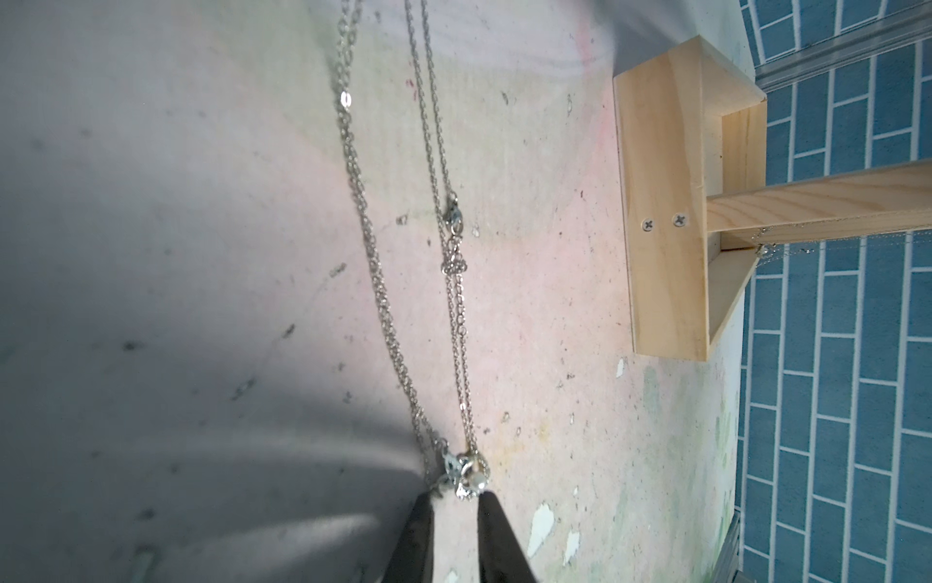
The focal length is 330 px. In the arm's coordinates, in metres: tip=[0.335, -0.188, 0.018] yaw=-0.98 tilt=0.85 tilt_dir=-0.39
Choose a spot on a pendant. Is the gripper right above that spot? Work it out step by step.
Pendant: pixel (463, 471)
Going straight down, the gripper lands at: (436, 485)
Error right in the picture ≈ 0.011 m
Error up in the picture ≈ 0.001 m
Picture right, in the arm's axes = (cos(yaw), sin(yaw)) = (cos(-0.98), sin(-0.98)) = (0.557, -0.830)
Picture up, in the arm's axes = (-sin(yaw), cos(yaw)) = (0.830, 0.557)
Move = error right · picture right + error up · picture up = 0.011 · (0.557, -0.830) + 0.001 · (0.830, 0.557) = (0.007, -0.009) m
Goal = tip + move = (0.335, -0.188) + (0.007, -0.009) = (0.342, -0.197) m
Length of the move = √(0.007² + (-0.009)²) = 0.011 m
Lined up (within 0.02 m)? 0.011 < 0.02, so yes
